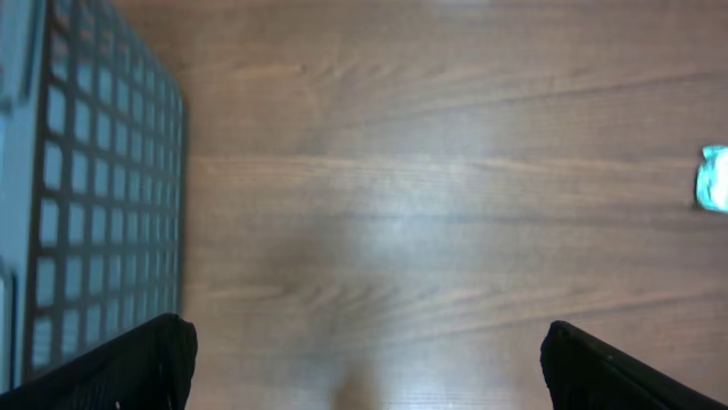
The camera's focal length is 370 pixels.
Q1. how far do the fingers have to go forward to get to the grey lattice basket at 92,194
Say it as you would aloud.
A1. seventeen centimetres

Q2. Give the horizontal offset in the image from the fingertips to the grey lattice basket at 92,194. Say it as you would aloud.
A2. left: twenty centimetres

